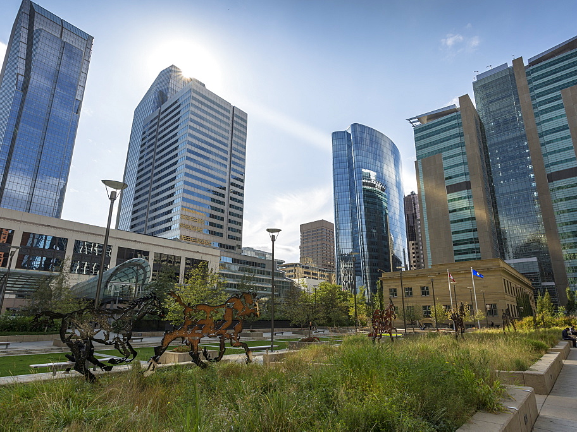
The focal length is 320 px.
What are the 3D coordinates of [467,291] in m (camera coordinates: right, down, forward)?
(33.87, 14.40, 60.45)

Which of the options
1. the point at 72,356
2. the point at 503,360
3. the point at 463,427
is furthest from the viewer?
the point at 503,360

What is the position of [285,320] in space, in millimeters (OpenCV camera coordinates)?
(-425, 17457, 53718)

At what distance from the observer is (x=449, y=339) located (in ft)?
49.2

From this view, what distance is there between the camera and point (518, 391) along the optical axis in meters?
7.19

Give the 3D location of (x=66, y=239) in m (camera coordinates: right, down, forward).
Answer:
(-41.18, 4.51, 61.23)

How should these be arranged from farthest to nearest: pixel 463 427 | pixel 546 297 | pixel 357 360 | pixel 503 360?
pixel 546 297
pixel 503 360
pixel 357 360
pixel 463 427

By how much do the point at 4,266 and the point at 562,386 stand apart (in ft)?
232

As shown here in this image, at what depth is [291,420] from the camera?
14.3ft

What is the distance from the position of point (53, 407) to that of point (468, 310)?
195 ft

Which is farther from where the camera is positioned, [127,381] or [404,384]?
[127,381]

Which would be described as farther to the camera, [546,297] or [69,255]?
[546,297]

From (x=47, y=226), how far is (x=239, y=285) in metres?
36.3

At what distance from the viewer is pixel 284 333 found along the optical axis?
135 ft

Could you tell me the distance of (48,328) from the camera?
30.2 metres

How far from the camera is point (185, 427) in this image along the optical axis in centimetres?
389

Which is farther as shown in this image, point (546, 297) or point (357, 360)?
point (546, 297)

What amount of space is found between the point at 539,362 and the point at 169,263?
7421cm

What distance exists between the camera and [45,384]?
21.3ft

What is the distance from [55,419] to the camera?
481cm

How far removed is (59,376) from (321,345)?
9086 millimetres

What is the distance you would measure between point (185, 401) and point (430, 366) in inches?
192

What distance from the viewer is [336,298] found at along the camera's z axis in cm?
5853
